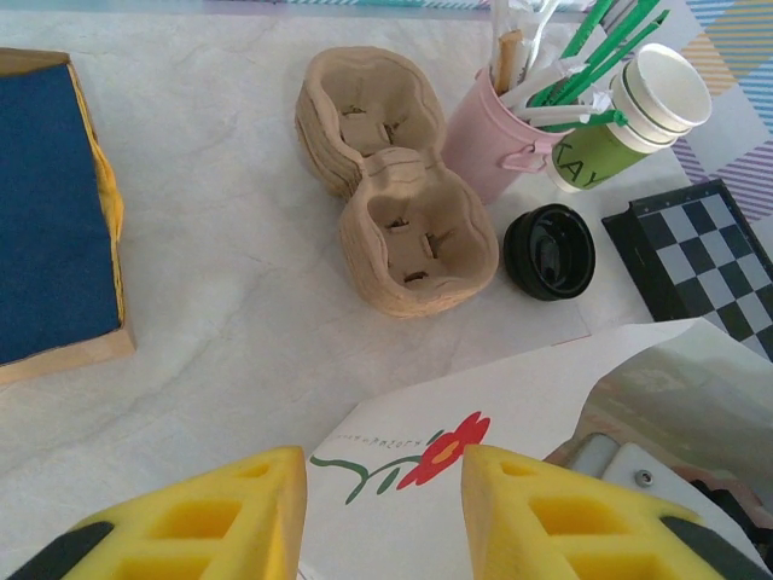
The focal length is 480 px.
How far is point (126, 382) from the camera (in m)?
0.318
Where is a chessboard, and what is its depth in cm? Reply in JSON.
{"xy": [693, 256], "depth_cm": 51.4}
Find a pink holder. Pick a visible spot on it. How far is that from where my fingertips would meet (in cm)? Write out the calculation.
Where the fingertips would meet: at (383, 471), depth ≈ 9.3 cm
Pink holder: at (489, 148), depth ≈ 41.2 cm
Forward = object depth − fingertip depth = 41.2 − 9.3 = 31.9 cm
Right of the fingertips ≈ 9.5 cm
Down from the fingertips ≈ -16.0 cm
Distance = √(forward² + right² + down²) = √(31.9² + 9.5² + (-16.0)²) = 36.9 cm
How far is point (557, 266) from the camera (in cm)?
46.2
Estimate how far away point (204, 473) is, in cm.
32.2
